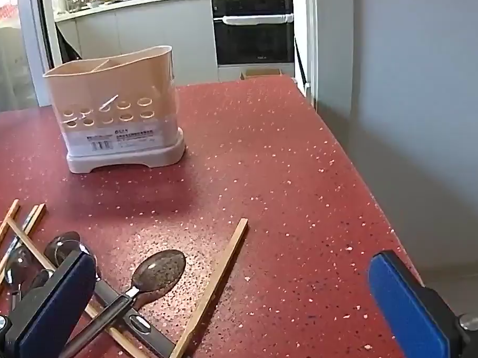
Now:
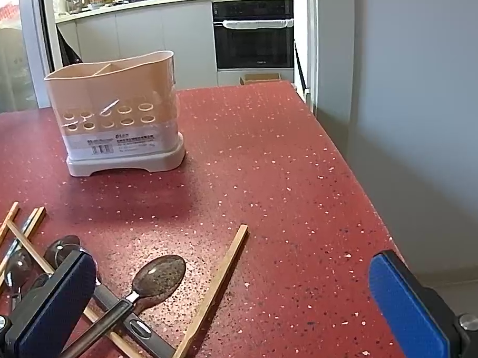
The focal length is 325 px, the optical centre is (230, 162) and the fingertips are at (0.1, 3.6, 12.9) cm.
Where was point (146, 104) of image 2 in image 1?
[145, 99]
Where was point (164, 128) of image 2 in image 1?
[163, 123]
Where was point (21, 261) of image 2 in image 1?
[22, 258]
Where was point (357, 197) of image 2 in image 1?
[358, 190]
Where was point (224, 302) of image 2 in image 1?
[224, 296]
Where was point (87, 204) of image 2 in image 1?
[88, 200]
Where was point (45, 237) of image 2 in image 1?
[45, 233]
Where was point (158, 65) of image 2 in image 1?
[156, 60]
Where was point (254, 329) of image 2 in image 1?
[255, 323]
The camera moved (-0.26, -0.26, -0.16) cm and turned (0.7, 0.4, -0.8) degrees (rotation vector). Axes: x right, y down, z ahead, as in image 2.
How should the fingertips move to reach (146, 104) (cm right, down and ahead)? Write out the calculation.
In image 1: (145, 99)
Lens distortion: small
With the camera's turn undone = (145, 99) rotated by (-0.7, -0.4, 0.8) degrees = (144, 102)
Disparity in x = 144 − 146 = -2 px, too small to triangulate
Estimated depth ≈ 34.5 cm
Right of the camera ≈ -9.3 cm
Down from the camera ≈ -6.4 cm
Offset = (right, down, depth) − fingertips = (-9.3, -6.4, 34.5) − (0.1, 3.6, 12.9) = (-9.4, -10.0, 21.6) cm
Is that point where the fingertips would close? no
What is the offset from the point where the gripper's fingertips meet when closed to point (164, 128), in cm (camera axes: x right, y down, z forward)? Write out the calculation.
In image 1: (163, 123)
Lens distortion: small
With the camera's turn undone = (163, 123) rotated by (-0.7, -0.4, 0.8) degrees = (161, 126)
Disparity in x = 161 − 164 = -3 px, too small to triangulate
Estimated depth ≈ 36.4 cm
Right of the camera ≈ -7.6 cm
Down from the camera ≈ -3.8 cm
Offset = (right, down, depth) − fingertips = (-7.6, -3.8, 36.4) − (0.1, 3.6, 12.9) = (-7.7, -7.4, 23.5) cm
Is that point where the fingertips would close? no
